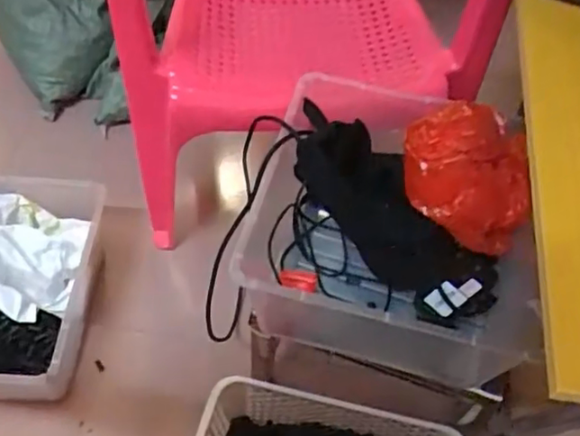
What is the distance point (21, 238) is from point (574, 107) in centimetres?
67.4

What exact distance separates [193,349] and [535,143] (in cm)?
61.9

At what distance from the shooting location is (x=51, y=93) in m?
1.113

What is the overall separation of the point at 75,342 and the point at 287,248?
0.347m

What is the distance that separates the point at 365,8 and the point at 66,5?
1.734 ft

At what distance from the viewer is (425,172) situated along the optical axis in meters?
0.617

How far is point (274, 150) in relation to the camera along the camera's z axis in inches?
25.67

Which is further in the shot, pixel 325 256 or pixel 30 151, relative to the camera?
pixel 30 151

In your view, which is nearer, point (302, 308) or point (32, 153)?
point (302, 308)

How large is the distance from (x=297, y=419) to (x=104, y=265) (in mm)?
365

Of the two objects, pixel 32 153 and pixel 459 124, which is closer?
pixel 459 124

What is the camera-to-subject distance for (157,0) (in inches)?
48.42

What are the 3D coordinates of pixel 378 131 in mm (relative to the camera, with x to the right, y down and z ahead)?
(110, -107, 755)

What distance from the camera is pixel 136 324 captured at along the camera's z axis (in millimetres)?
894

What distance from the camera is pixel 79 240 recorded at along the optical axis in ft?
2.751

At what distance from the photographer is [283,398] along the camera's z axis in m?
0.752

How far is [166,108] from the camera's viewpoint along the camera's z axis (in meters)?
0.772

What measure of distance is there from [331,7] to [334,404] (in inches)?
22.69

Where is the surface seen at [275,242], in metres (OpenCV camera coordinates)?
(-0.018, 0.030, 0.733)

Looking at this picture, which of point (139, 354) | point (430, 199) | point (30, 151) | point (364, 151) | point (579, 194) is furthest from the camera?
point (30, 151)

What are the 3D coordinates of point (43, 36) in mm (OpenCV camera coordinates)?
(-427, -315, 1060)

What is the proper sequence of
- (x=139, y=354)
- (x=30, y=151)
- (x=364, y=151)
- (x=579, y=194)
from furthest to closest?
1. (x=30, y=151)
2. (x=139, y=354)
3. (x=364, y=151)
4. (x=579, y=194)

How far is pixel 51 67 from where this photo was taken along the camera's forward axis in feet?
3.578
